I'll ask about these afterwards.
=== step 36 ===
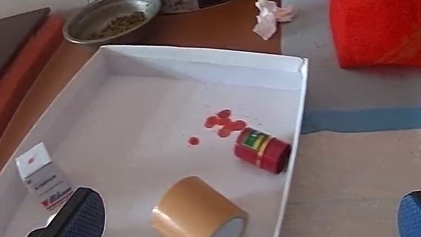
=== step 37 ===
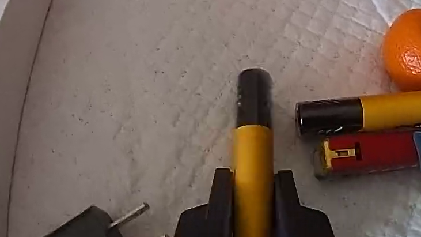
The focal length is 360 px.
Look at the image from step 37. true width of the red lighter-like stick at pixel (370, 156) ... 1.5 centimeters
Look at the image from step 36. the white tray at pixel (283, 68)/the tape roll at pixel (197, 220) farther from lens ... the white tray
